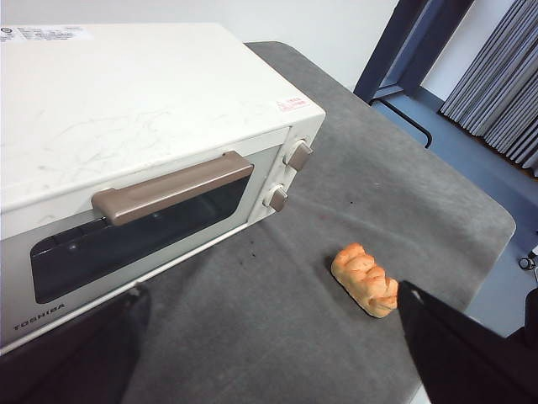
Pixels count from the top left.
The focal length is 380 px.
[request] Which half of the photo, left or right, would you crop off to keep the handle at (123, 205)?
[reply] Right
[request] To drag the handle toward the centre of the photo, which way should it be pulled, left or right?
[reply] Right
